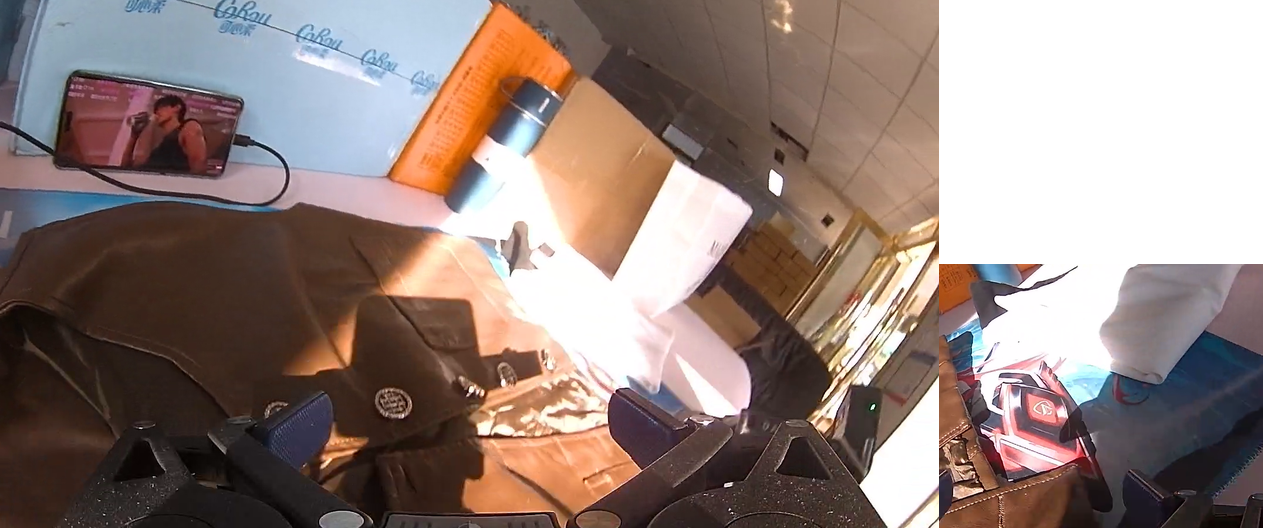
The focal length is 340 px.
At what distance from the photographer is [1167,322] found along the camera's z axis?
9.72 inches

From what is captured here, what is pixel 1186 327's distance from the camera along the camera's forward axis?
0.810 ft

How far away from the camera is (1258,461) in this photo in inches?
6.62

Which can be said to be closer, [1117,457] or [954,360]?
[1117,457]

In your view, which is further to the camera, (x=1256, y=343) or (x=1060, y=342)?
(x=1060, y=342)

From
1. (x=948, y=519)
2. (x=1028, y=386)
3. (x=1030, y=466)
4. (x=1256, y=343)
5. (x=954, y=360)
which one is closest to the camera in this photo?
(x=948, y=519)

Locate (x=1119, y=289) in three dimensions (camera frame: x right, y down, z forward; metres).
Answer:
(0.019, -0.095, 0.299)

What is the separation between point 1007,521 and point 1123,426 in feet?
0.30

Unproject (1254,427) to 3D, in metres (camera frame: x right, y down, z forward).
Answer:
(0.090, 0.018, 0.184)

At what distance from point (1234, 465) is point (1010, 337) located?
0.26 m

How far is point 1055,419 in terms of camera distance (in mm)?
239

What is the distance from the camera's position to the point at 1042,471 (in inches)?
8.04

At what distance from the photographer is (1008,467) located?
21.5cm

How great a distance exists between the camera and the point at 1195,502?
3.58 inches

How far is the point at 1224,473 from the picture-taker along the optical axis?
168mm

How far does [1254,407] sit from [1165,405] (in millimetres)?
58

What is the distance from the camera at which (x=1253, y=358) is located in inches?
8.92

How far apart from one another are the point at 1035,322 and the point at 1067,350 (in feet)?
0.19

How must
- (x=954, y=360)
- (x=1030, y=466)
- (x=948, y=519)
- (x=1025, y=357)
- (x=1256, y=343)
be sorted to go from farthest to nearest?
(x=954, y=360) > (x=1025, y=357) > (x=1256, y=343) > (x=1030, y=466) > (x=948, y=519)

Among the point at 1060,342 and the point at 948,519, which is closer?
the point at 948,519

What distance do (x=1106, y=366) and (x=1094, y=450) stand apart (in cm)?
7.7

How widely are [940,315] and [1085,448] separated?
429 millimetres

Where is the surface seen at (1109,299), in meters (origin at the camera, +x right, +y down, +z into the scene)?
(0.009, -0.085, 0.296)
